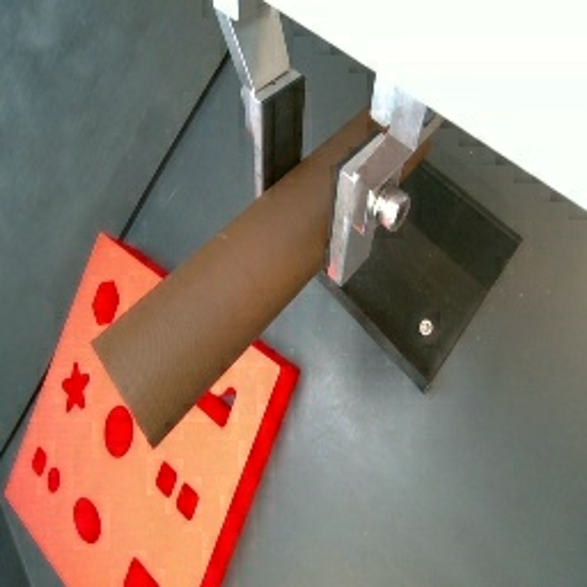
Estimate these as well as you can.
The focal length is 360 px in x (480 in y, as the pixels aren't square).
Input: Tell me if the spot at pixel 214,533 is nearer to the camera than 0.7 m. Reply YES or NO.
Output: YES.
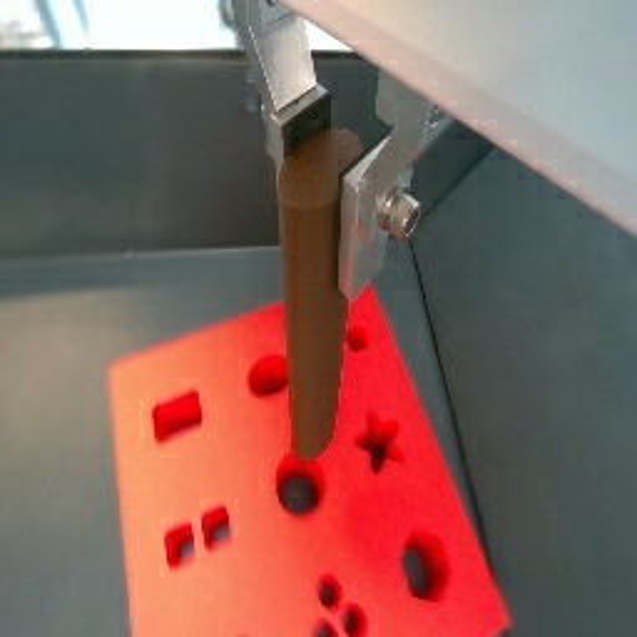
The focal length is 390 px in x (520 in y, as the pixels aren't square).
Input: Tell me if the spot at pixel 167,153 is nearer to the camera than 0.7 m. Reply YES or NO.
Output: YES.
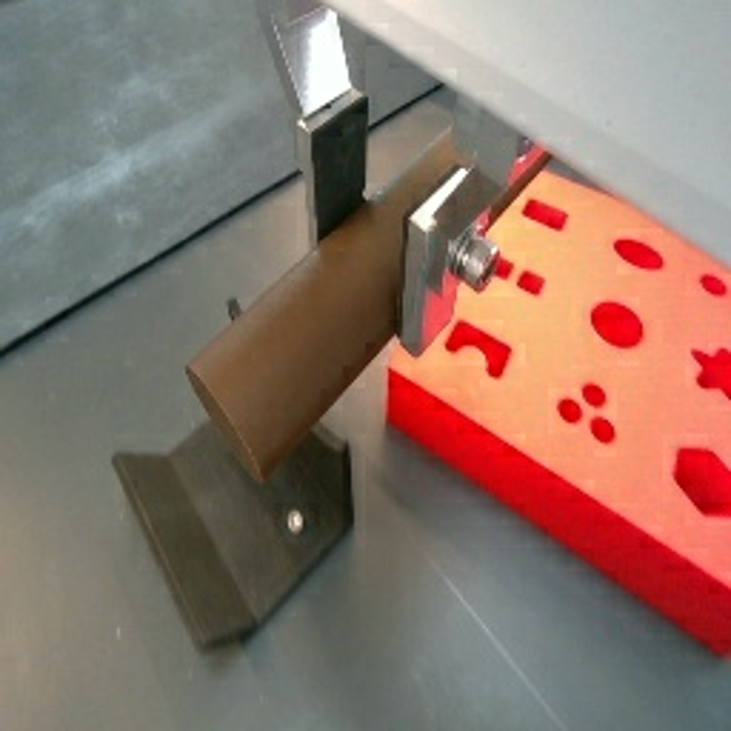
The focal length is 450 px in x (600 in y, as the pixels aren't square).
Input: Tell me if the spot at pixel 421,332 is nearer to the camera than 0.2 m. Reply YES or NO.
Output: YES.
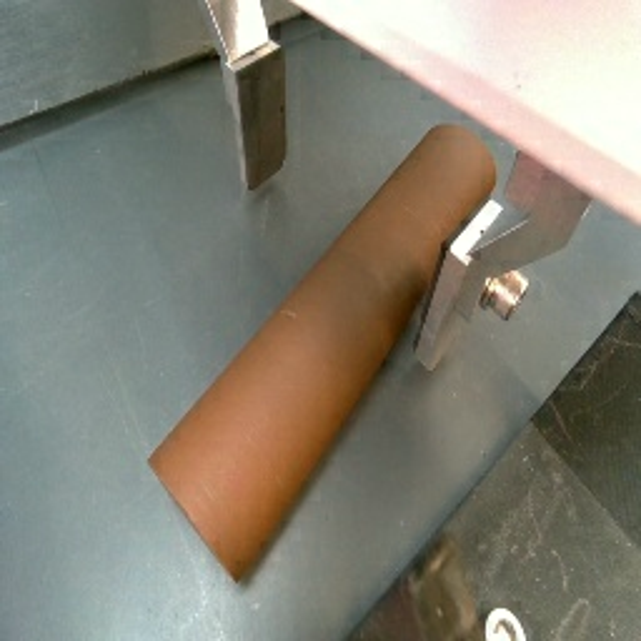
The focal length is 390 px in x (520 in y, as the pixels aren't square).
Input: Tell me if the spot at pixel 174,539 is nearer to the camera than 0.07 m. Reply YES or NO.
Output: NO.
